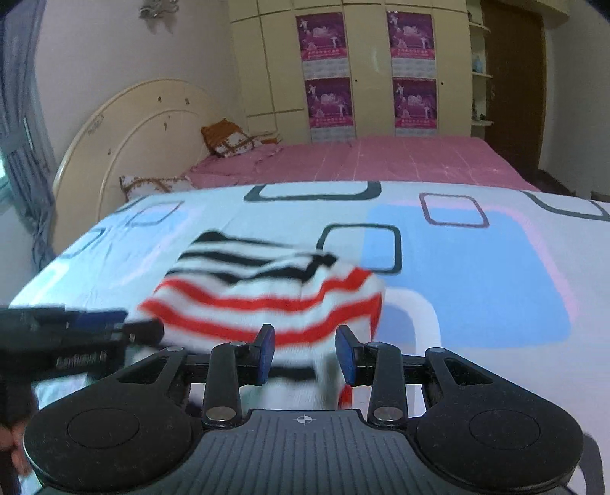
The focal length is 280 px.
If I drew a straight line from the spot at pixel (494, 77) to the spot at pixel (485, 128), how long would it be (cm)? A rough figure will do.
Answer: approx. 59 cm
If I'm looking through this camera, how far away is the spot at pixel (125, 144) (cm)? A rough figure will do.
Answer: approx. 100 cm
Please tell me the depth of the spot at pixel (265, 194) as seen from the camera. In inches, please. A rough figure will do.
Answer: approx. 23 in
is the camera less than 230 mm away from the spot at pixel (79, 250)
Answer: no
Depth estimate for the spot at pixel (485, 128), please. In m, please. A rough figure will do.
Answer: approx. 2.26 m
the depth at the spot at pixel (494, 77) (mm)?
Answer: approx. 1911 mm
